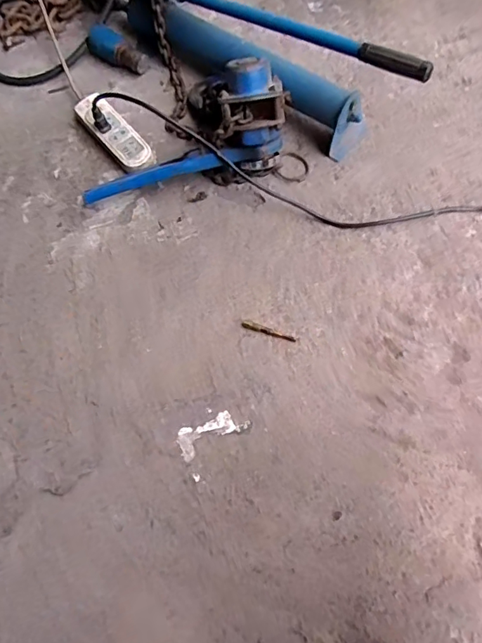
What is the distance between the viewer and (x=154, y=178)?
75.9 centimetres

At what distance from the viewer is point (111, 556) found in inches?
24.23

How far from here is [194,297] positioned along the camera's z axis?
2.395 feet

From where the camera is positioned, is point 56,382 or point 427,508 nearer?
point 427,508

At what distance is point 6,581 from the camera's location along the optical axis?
2.003ft

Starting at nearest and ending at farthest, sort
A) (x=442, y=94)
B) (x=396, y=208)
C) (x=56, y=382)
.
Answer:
(x=56, y=382) → (x=396, y=208) → (x=442, y=94)

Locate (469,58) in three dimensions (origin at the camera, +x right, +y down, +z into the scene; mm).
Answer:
(417, -479, 889)

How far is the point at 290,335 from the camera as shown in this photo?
70.3 cm

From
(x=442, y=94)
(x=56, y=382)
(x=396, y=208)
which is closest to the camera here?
(x=56, y=382)

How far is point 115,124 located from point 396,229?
1.613 ft

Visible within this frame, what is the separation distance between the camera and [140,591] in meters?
0.599

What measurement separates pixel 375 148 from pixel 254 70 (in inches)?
10.37

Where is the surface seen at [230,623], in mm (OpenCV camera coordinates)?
(-12, 360, 581)

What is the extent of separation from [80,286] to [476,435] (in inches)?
23.68

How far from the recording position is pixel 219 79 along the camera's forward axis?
82.8cm

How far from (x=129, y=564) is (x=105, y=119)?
665 mm

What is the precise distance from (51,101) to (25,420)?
0.570 meters

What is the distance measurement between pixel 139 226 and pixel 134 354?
0.213 m

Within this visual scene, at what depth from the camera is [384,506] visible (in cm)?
61.7

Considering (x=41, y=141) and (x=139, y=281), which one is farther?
(x=41, y=141)

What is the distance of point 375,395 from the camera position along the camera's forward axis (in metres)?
0.670

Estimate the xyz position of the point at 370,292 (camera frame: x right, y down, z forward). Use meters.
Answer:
(0.195, -0.044, 0.731)

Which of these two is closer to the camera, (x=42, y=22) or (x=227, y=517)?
(x=227, y=517)
